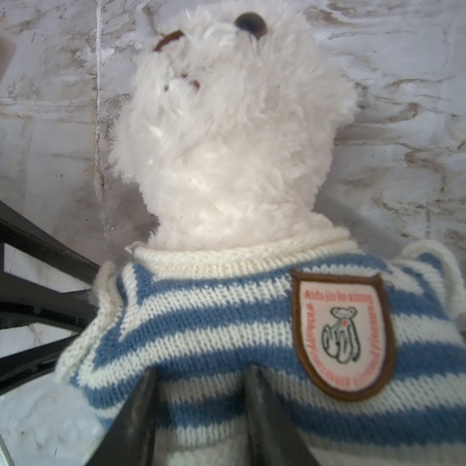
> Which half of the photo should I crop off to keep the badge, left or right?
Left
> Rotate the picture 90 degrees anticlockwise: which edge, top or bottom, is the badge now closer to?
Top
